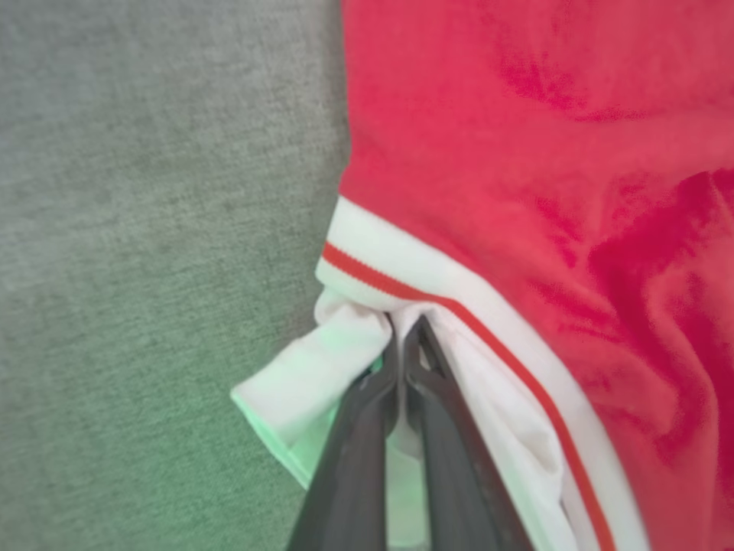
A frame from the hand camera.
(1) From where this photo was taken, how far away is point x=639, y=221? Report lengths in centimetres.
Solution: 11.4
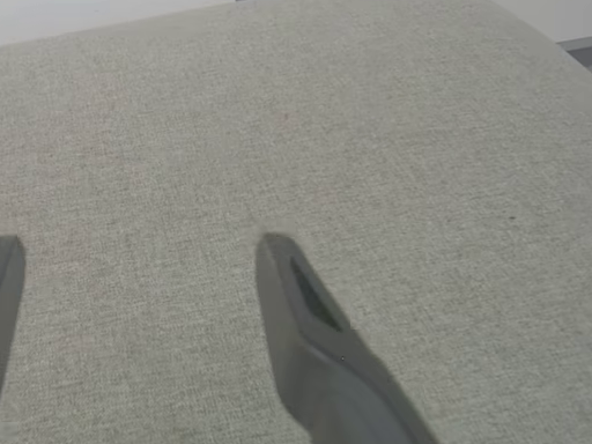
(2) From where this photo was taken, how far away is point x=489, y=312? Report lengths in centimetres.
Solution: 24.3
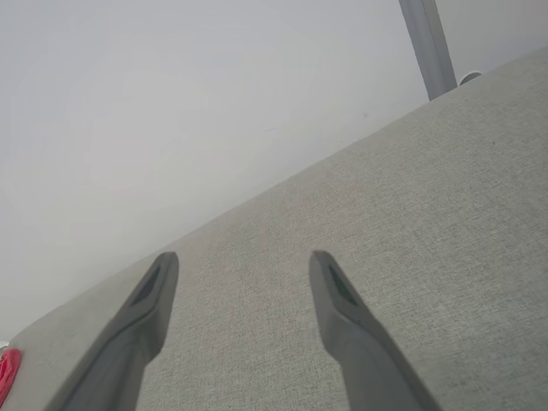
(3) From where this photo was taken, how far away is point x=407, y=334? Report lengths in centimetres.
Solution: 20.7
